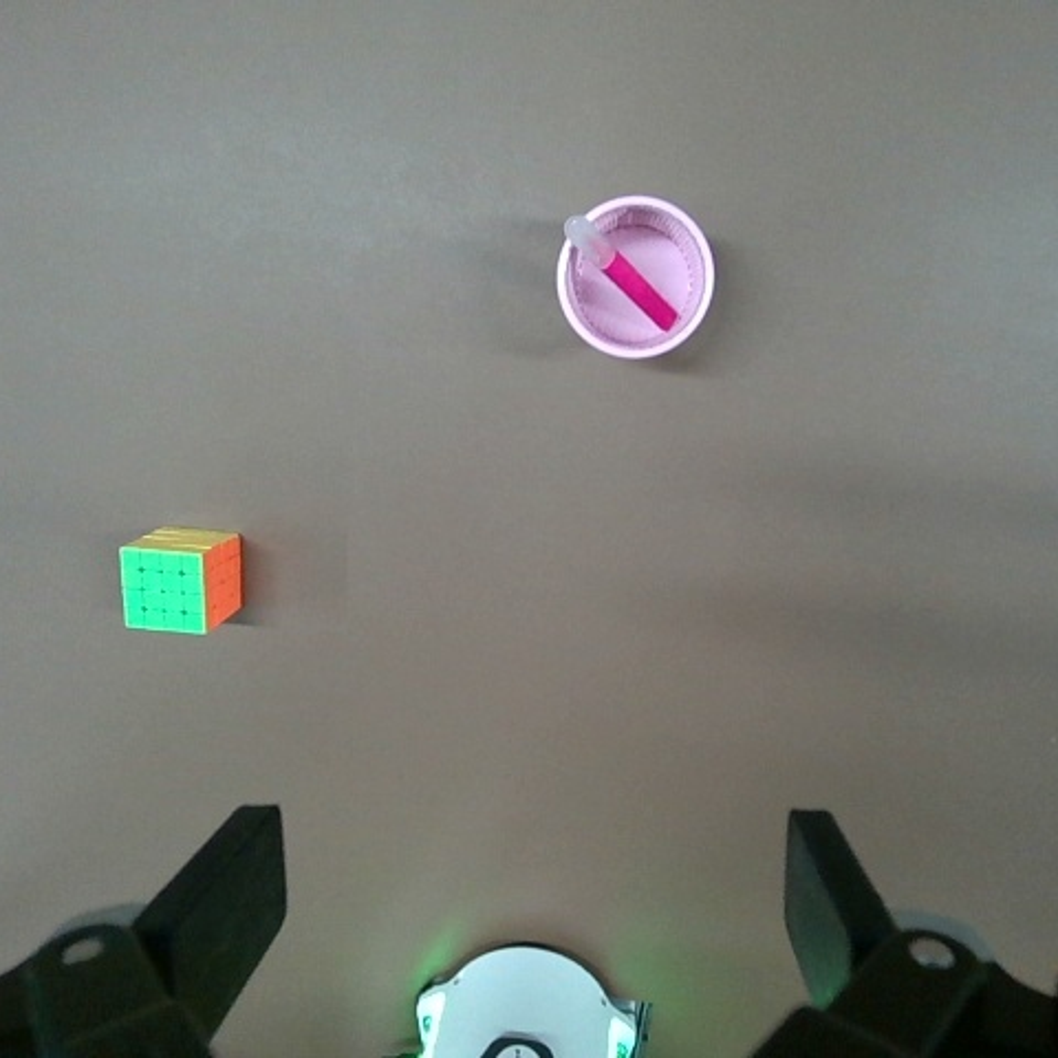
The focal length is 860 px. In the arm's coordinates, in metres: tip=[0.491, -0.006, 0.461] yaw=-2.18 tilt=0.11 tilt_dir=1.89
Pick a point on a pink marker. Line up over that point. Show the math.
Pink marker: pixel (585, 236)
Where the gripper would land: (618, 509)
Error right in the image ≈ -0.011 m
Error up in the image ≈ 0.171 m
Image right, in the arm's axes = (cos(yaw), sin(yaw)) = (cos(-2.18), sin(-2.18)) = (-0.572, -0.820)
Image up, in the arm's axes = (-sin(yaw), cos(yaw)) = (0.820, -0.572)
Move = error right * image right + error up * image up = -0.011 * (-0.572, -0.820) + 0.171 * (0.820, -0.572) = (0.147, -0.089) m
Target = tip + move = (0.491, -0.006) + (0.147, -0.089) = (0.638, -0.095) m
Length of the move = sqrt(0.147^2 + (-0.089)^2) = 0.172 m
Lined up to begin with (within 0.02 m)? 0.172 >= 0.02, so no
